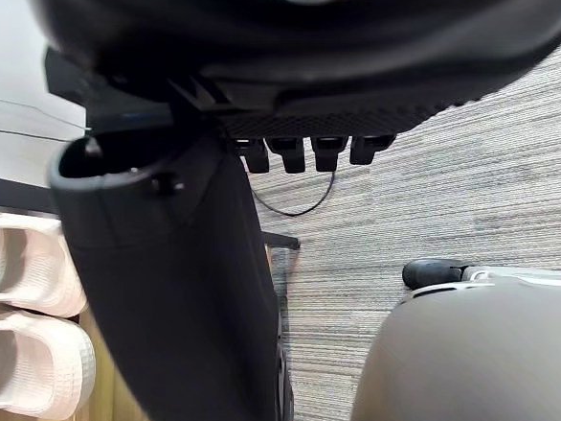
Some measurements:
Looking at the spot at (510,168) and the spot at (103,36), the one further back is the spot at (510,168).
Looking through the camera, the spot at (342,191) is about 0.654 meters away.
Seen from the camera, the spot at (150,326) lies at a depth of 0.051 meters.
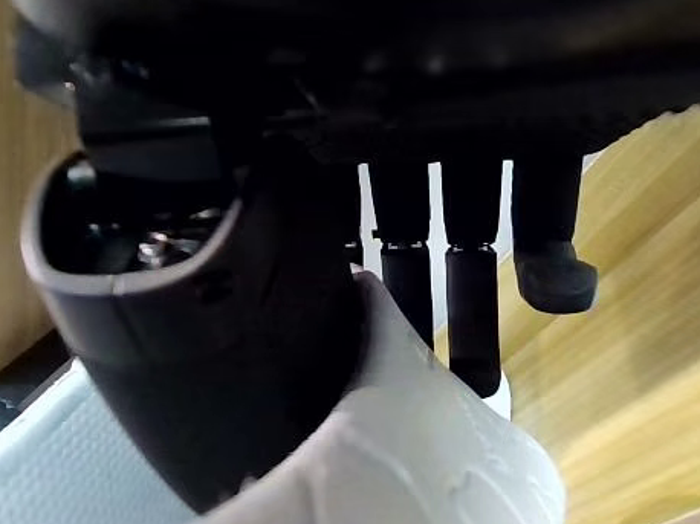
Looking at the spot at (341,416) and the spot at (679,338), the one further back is the spot at (679,338).
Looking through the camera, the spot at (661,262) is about 0.300 meters away.
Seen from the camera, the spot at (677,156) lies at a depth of 0.274 meters.
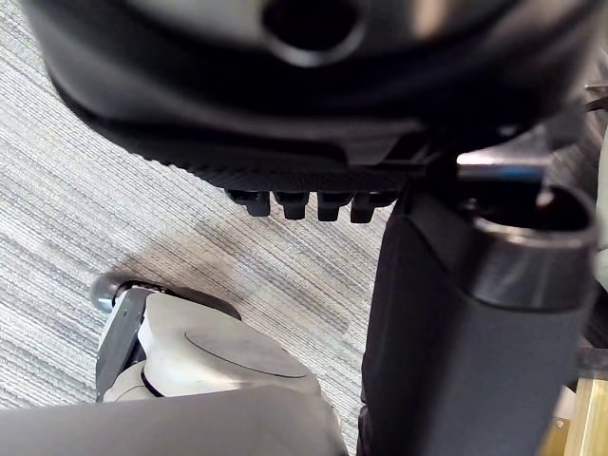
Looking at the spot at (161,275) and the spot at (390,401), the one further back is the spot at (161,275).
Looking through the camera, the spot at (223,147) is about 0.057 meters away.
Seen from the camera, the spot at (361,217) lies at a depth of 0.122 meters.
